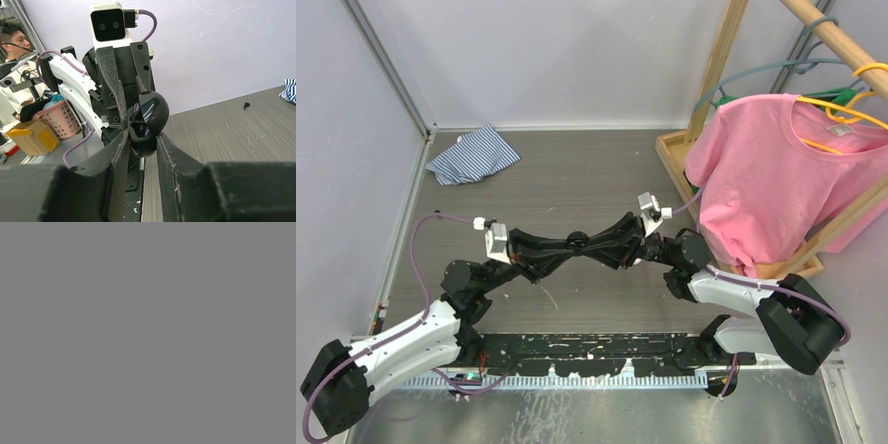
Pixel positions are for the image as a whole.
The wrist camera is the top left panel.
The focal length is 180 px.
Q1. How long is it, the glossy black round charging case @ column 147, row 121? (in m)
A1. ~0.048 m

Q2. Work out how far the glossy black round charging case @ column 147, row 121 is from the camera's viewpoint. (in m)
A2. ~0.131 m

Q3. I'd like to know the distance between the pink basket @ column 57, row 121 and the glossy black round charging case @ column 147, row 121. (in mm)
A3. ~775 mm

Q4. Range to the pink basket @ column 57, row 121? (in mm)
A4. ~801 mm

